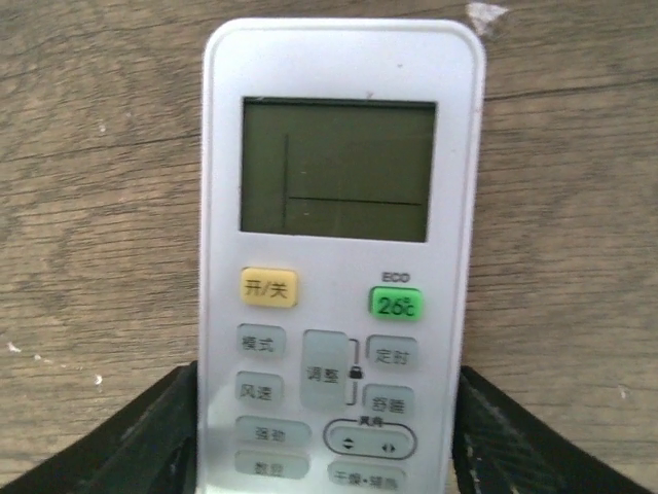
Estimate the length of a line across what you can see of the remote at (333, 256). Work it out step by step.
Physical size ≈ 5.4 cm
Edge pixels: (201, 254), (468, 259)
Apparent size = √((468 - 201)² + (259 - 254)²) = 267 px
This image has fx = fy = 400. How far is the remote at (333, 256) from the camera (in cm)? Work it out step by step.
Depth = focal length · physical size / apparent size = 400 · 5.4 / 267 = 8.1 cm
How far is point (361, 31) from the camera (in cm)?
7.4
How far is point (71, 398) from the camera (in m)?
0.11
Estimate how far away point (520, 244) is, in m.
0.09
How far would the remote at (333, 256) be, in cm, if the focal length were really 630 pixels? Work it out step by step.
Depth = focal length · physical size / apparent size = 630 · 5.4 / 267 = 12.7 cm
